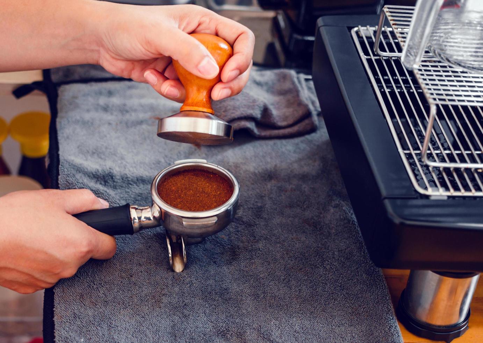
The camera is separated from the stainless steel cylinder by 55.3 centimeters.
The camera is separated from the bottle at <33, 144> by 92.7 centimeters.
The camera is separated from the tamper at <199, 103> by 60.1 centimeters.
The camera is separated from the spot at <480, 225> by 49.6 centimeters.
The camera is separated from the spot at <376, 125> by 56.4 centimeters.
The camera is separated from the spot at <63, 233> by 56.6 centimeters.
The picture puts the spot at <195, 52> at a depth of 57.9 centimeters.
